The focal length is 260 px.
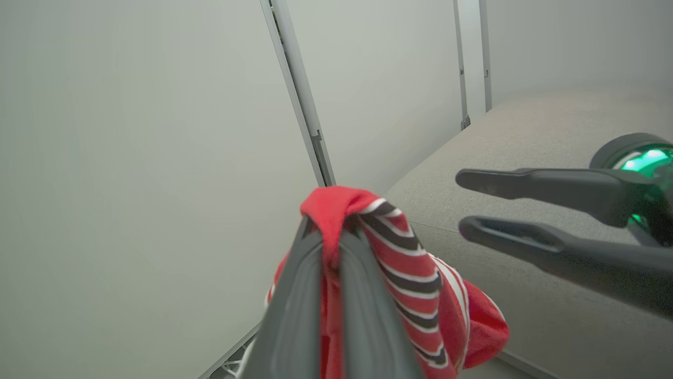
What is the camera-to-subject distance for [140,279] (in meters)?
0.520

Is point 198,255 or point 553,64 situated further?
point 553,64

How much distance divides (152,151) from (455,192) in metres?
0.625

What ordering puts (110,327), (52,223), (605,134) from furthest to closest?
1. (605,134)
2. (110,327)
3. (52,223)

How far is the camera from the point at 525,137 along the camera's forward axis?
2.104 ft

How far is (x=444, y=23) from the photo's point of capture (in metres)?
1.228

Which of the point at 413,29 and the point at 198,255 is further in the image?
the point at 413,29

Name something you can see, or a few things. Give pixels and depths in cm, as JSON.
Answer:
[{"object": "pinched jersey", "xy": [336, 210], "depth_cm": 8.5}]

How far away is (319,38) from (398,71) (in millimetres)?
407

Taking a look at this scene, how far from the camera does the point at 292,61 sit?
0.709m

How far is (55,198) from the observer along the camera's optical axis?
0.419 meters

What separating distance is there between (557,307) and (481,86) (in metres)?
1.343

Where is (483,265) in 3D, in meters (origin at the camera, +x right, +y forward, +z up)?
(0.242, 0.417, -0.136)

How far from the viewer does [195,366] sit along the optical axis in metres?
0.616

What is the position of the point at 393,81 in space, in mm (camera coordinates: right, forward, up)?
(227, 1016, 401)

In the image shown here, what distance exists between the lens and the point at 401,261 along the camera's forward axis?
0.092m

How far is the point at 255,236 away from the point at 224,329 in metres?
0.252

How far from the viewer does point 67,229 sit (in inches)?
17.06
